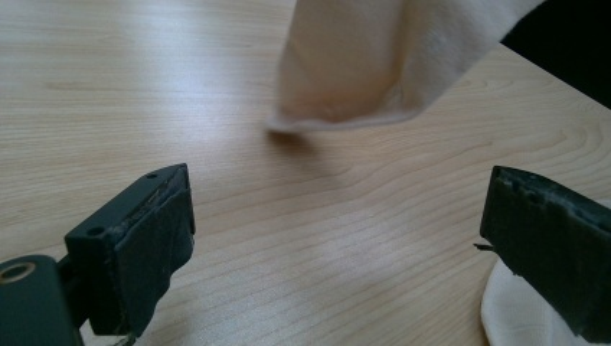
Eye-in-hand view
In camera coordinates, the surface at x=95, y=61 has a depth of nineteen centimetres.
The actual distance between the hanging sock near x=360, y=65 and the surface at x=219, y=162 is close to eight centimetres.
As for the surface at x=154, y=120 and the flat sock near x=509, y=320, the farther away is the surface at x=154, y=120.
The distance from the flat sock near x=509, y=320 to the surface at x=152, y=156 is eighteen centimetres.
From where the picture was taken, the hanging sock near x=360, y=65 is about fourteen centimetres away.
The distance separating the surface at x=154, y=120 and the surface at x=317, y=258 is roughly eleven centimetres.
